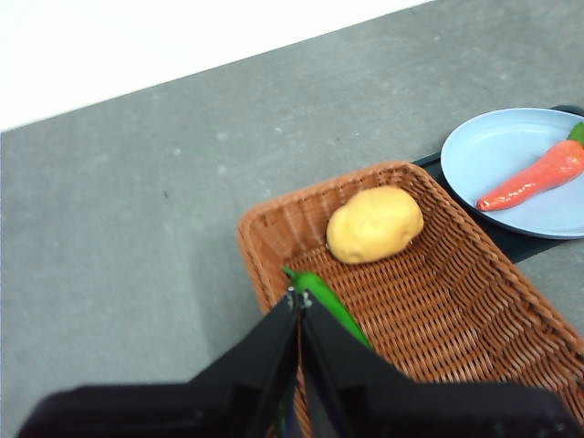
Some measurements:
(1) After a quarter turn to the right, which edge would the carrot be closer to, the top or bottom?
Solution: Bottom.
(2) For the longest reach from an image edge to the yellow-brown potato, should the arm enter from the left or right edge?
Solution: Left.
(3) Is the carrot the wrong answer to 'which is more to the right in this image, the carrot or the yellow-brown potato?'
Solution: No.
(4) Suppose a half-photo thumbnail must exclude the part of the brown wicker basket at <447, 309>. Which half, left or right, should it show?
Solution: Left.
